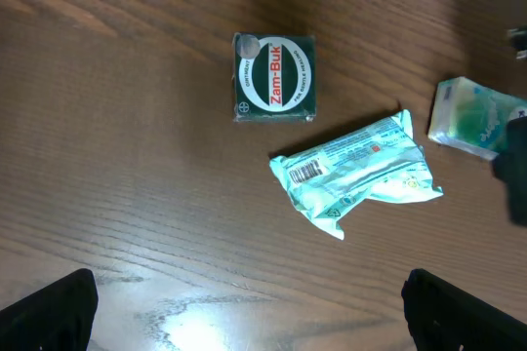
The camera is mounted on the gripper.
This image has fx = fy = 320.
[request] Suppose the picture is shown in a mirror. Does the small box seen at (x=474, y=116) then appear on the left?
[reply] Yes.
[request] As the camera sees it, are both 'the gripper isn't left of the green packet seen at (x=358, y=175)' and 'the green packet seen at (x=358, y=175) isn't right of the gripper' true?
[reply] No.
